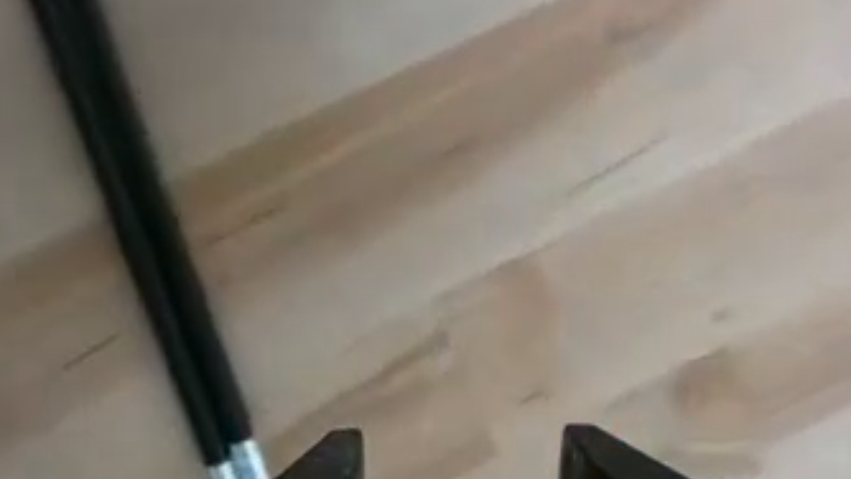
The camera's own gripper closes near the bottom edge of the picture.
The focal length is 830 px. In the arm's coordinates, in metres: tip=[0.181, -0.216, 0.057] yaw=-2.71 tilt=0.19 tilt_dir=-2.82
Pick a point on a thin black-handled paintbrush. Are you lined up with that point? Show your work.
Thin black-handled paintbrush: at (133, 210)
Going straight down, the gripper lands at: (373, 285)
Offset right in the picture: about -0.047 m
Offset up in the picture: about 0.020 m
Picture right, in the arm's axes = (cos(yaw), sin(yaw)) = (cos(-2.71), sin(-2.71)) = (-0.908, -0.418)
Picture up, in the arm's axes = (-sin(yaw), cos(yaw)) = (0.418, -0.908)
Move = offset right * picture right + offset up * picture up = -0.047 * (-0.908, -0.418) + 0.020 * (0.418, -0.908) = (0.051, 0.001) m
Target = tip + move = (0.181, -0.216) + (0.051, 0.001) = (0.232, -0.215) m
Length of the move = sqrt(0.051^2 + 0.001^2) = 0.051 m
Lined up (within 0.02 m)? 0.051 >= 0.02, so no
